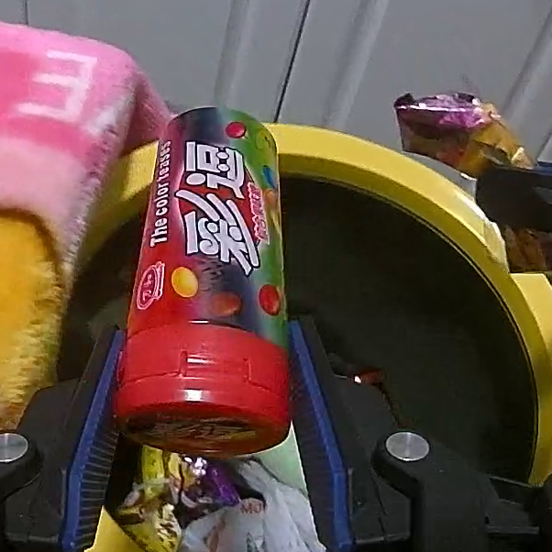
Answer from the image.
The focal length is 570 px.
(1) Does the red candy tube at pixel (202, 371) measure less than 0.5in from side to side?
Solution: no
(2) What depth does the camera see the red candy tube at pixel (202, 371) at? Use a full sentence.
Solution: The range from the camera to the red candy tube at pixel (202, 371) is 9.7cm.
